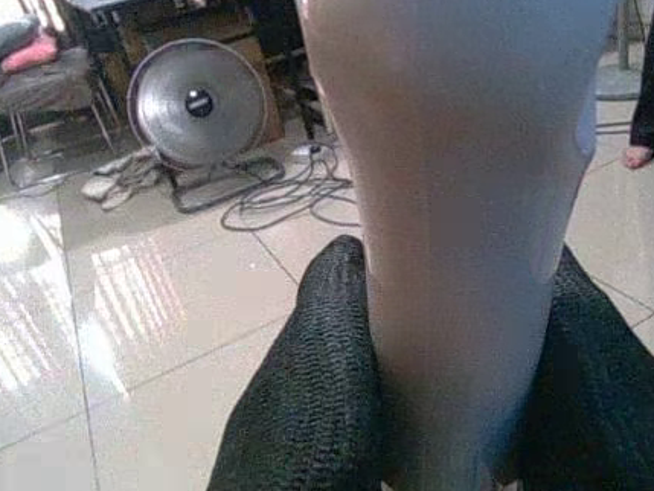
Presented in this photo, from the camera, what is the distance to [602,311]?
0.070 metres

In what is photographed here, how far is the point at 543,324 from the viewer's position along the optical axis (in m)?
0.064

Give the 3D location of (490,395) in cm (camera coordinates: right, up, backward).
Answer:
(1.8, -1.6, -6.6)

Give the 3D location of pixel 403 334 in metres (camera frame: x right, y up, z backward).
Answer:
(0.008, -0.009, -0.064)

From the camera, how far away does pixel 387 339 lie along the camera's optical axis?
0.216 ft

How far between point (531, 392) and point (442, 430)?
11 millimetres

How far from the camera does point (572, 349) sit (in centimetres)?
6.5

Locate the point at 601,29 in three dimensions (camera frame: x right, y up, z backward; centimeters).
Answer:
(2.7, 2.1, -5.8)

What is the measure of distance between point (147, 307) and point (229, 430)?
1600mm

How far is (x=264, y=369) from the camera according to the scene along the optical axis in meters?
0.067

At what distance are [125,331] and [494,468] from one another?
1545mm

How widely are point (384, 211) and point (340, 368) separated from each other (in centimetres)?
1.7

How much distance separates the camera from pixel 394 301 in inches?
2.47

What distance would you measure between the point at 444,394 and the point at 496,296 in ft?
0.045

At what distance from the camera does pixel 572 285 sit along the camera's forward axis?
73 millimetres

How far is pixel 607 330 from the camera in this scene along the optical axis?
0.067 meters

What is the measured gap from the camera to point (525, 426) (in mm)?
71
